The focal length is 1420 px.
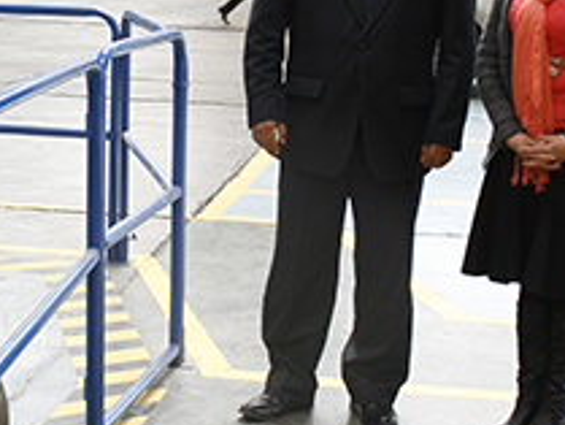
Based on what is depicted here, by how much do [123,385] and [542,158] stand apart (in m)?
1.64

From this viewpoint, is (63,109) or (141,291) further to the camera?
(63,109)

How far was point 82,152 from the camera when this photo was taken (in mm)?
9568

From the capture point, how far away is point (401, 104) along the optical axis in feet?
14.2

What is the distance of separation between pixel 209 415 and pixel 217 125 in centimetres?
681

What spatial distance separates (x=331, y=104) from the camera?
435 cm

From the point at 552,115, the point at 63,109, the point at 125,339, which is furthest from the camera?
the point at 63,109

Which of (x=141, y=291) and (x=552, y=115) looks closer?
(x=552, y=115)

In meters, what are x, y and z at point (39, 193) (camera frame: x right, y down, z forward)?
(-1.44, -0.11, 8.33)

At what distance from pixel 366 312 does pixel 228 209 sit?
3574 millimetres

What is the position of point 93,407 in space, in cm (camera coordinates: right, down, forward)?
(-55, 57, 411)

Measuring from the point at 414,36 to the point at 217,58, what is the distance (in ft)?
40.2

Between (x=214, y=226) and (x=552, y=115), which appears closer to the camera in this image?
(x=552, y=115)

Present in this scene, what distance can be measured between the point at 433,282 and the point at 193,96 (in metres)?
6.77

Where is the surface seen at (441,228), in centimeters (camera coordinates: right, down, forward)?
(84, 8, 779)

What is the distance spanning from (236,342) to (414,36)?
5.44 feet

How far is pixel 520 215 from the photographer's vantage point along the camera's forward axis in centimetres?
436

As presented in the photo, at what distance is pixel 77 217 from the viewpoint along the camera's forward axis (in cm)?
771

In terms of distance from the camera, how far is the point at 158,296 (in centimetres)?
614

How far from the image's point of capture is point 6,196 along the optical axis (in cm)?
819

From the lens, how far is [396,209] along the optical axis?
4439 millimetres

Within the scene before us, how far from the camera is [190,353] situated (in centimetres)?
533

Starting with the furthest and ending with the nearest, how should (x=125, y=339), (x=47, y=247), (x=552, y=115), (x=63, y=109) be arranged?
(x=63, y=109), (x=47, y=247), (x=125, y=339), (x=552, y=115)
